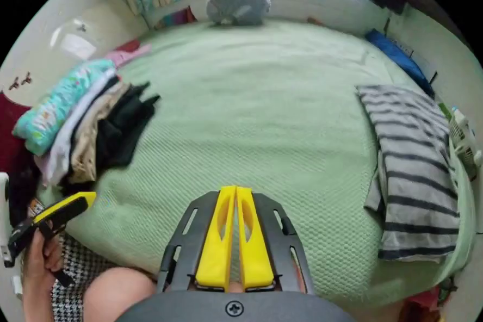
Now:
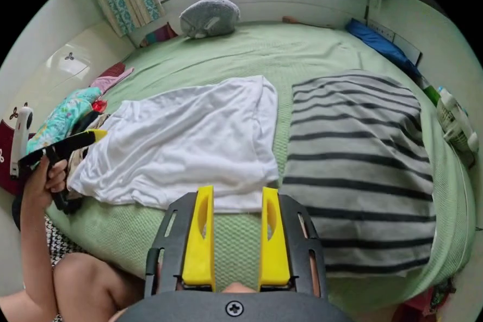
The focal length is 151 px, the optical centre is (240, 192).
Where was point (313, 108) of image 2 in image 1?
[388, 112]
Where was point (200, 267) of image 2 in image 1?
moved
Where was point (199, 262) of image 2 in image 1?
moved
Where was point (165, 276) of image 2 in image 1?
on the gripper
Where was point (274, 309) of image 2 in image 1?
on the gripper
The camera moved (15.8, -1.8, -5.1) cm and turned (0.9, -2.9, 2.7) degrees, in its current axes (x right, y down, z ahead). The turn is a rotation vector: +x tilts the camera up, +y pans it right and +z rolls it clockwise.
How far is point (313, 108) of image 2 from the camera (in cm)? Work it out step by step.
Match in image 1: (388, 112)
Lens distortion: too large to triangulate
Estimated depth: about 21.4 cm
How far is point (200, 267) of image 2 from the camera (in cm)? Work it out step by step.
Match in image 1: it moved, so can't triangulate
Estimated depth: about 6.3 cm
